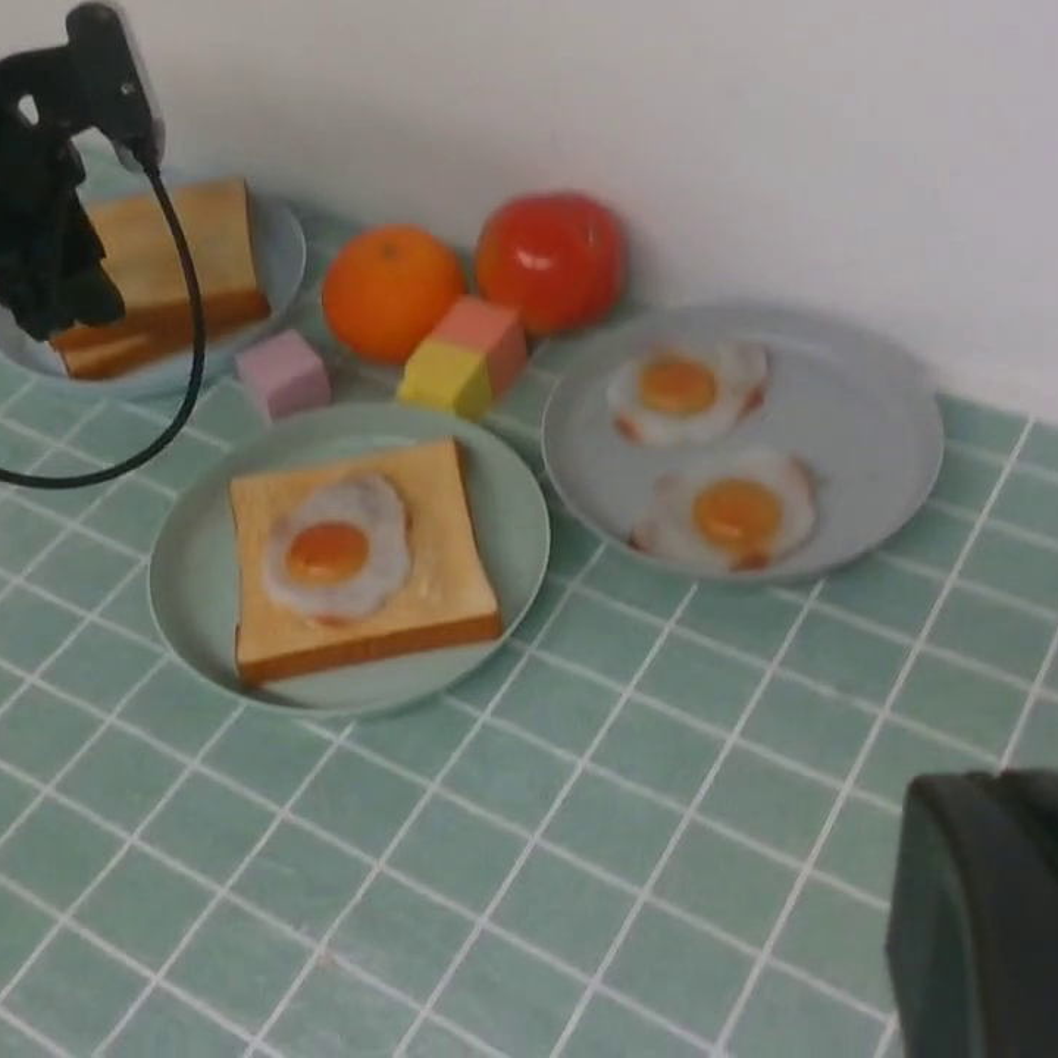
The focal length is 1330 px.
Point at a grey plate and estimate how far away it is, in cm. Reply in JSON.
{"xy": [853, 413], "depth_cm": 65.1}
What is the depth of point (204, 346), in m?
0.731
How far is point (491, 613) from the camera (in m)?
0.574
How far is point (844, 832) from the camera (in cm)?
51.4
